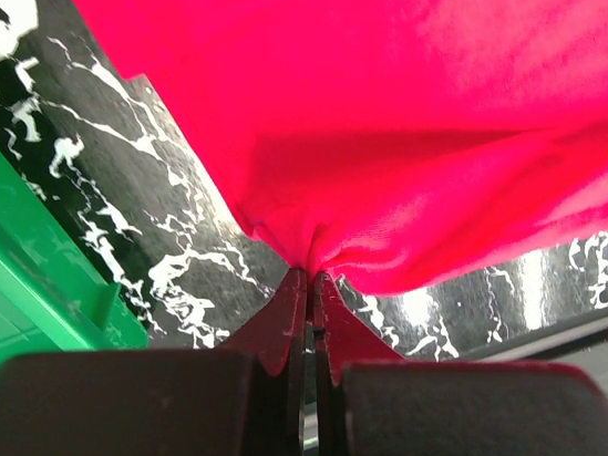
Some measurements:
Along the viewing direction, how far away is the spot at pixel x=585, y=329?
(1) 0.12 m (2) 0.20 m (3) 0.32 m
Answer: 3
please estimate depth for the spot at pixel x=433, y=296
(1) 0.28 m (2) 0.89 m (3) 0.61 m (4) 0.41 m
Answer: 1
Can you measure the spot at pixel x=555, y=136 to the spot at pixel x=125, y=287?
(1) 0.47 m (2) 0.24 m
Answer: 2
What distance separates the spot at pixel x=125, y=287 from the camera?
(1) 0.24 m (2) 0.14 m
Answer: 1
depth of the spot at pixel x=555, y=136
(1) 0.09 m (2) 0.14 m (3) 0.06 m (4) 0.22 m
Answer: 4
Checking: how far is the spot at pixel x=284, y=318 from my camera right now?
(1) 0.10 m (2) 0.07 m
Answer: 1
